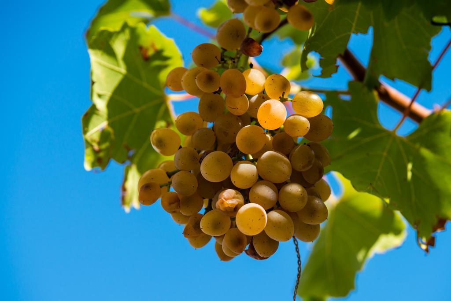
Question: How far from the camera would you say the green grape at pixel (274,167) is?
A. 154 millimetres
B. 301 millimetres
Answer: B.

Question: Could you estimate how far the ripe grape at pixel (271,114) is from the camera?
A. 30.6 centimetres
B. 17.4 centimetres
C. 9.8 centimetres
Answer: A.

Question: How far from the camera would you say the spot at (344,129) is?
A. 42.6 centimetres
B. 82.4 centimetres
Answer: A.

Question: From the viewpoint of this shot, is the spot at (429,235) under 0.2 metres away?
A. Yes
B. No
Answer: B.

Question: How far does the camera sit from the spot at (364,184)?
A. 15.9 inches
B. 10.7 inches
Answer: A.

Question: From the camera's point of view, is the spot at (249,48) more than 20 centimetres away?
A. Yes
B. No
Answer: A.

